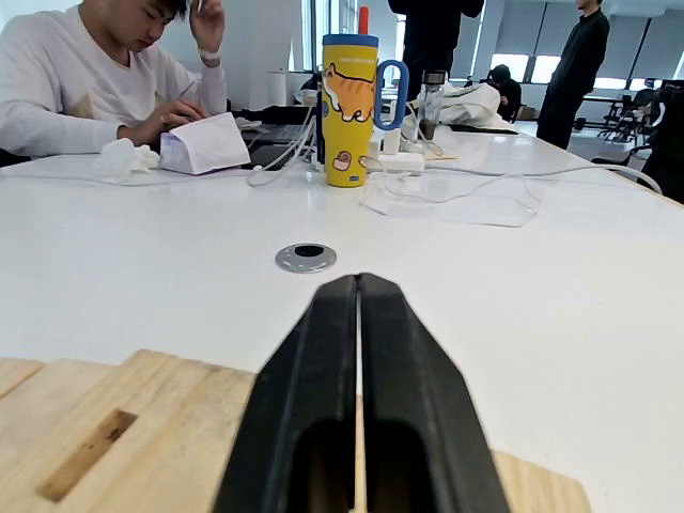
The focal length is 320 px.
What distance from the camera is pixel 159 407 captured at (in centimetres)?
13.9

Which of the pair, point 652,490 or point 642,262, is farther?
point 642,262

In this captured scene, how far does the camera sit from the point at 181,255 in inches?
12.20

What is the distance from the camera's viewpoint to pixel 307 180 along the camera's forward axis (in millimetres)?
568

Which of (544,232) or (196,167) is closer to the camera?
(544,232)

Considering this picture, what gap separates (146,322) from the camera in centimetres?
22.4

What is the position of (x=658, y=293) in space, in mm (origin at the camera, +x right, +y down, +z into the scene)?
(270, 19, 280)

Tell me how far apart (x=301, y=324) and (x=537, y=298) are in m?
0.253

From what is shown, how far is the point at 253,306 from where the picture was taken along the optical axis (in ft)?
0.803

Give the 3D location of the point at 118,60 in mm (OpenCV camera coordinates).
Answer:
(-573, -527, 806)

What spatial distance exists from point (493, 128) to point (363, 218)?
1135 millimetres

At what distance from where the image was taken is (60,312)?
0.229m

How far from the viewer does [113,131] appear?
0.691 meters

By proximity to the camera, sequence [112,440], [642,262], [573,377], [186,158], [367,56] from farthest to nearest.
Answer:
[186,158] → [367,56] → [642,262] → [573,377] → [112,440]

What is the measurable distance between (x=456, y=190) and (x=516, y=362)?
1.277ft

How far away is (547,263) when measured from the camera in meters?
0.322

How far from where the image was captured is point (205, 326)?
222 millimetres

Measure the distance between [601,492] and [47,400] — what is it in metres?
0.244

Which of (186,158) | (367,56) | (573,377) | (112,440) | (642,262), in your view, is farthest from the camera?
(186,158)

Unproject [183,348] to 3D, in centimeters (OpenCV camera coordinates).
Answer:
(-10.2, 4.8, 20.3)

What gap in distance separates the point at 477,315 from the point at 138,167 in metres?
0.581

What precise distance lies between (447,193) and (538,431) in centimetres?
41.8

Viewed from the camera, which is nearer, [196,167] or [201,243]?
[201,243]
